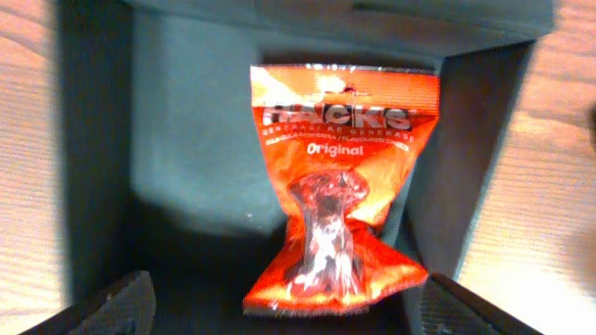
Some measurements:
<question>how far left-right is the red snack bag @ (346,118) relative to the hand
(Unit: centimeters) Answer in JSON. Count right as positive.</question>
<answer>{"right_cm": 3.5}</answer>
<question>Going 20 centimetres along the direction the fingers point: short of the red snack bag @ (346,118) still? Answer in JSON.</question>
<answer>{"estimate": false}</answer>
